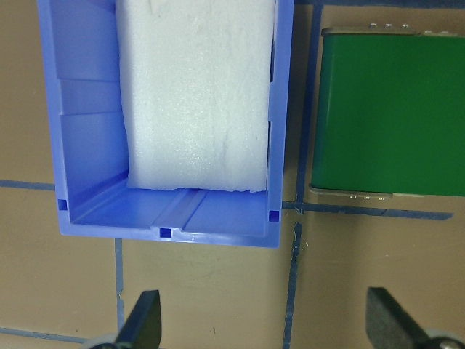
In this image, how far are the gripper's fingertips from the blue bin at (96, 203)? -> 24.6 centimeters
